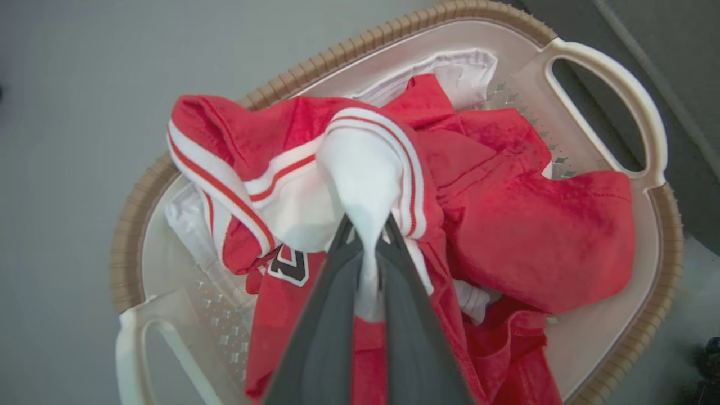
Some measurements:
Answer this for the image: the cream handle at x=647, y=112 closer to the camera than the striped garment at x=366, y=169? no
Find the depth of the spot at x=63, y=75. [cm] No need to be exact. It's 29 cm away.
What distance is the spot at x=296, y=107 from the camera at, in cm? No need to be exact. Close to 14 cm.
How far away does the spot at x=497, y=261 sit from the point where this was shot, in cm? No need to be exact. I'd estimate 17 cm.
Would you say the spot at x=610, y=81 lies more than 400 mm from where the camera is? no
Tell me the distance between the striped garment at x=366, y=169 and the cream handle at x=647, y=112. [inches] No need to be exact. The distance is about 7 in.
